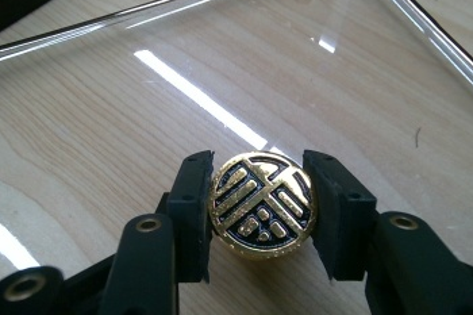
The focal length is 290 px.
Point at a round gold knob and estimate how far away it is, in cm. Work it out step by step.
Position in the image: (261, 200)
Edge pixels: (249, 153), (272, 256)
Size in the image = sqrt((272 - 249)**2 + (256 - 153)**2) = 106 px
True size ~ 3.1 cm
Distance from the camera = focal length * true size / size in the image = 290 * 3.1 / 106 = 8.5 cm
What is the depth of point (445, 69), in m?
0.151
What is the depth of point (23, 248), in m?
0.115
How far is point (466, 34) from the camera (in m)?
0.161
